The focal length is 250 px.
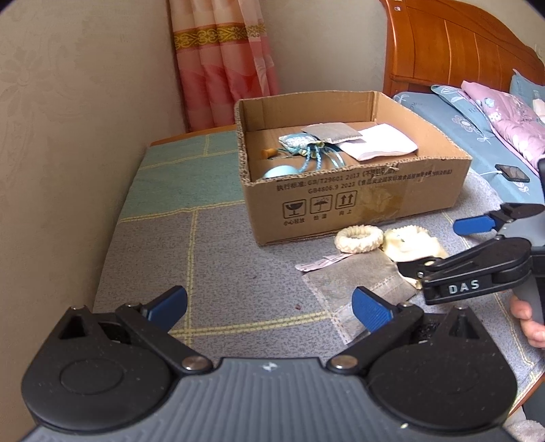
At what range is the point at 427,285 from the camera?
15.2cm

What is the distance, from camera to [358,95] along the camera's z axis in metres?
0.381

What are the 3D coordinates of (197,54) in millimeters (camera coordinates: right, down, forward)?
(-224, -540, 629)

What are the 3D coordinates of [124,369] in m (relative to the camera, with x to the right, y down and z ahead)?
(-0.038, 0.037, 0.051)

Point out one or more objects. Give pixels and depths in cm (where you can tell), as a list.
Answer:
- phone (513, 172)
- blue bed (460, 122): 74.3 cm

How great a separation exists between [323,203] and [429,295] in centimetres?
11.8

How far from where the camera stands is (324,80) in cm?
109.6

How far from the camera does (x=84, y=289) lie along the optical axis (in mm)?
216

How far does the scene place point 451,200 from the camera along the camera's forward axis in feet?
0.808

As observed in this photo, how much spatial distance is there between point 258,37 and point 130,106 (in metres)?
0.565

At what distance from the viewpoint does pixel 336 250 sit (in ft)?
0.782

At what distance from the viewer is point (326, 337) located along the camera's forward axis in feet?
0.596

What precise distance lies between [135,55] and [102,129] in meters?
0.222

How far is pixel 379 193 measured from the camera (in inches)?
8.66

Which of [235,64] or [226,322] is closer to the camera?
[226,322]

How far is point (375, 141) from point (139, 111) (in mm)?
424

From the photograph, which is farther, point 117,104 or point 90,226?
point 117,104

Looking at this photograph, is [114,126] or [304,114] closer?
[114,126]
